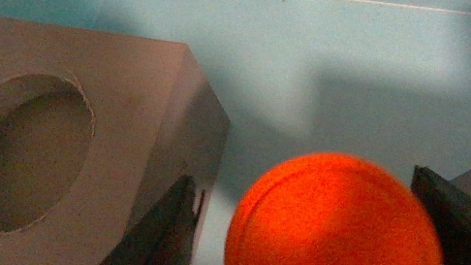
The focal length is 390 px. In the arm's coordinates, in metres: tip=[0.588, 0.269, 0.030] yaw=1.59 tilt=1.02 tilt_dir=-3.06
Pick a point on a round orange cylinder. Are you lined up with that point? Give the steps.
Round orange cylinder: pixel (334, 240)
Where the gripper would land if it went straight down: (285, 179)
Gap right in the picture ≈ 0.011 m
Gap up in the picture ≈ -0.016 m
Picture right, in the arm's axes = (cos(yaw), sin(yaw)) = (cos(1.59), sin(1.59)) = (-0.019, 1.000)
Picture up, in the arm's axes = (-sin(yaw), cos(yaw)) = (-1.000, -0.019)
Move = gap right × picture right + gap up × picture up = 0.011 × (-0.019, 1.000) + (-0.016) × (-1.000, -0.019) = (0.016, 0.011) m
Target = tip + move = (0.588, 0.269) + (0.016, 0.011) = (0.604, 0.280) m
Distance to move = √(0.016² + 0.011²) = 0.019 m
Lined up (within 0.02 m)? 0.019 < 0.02, so yes
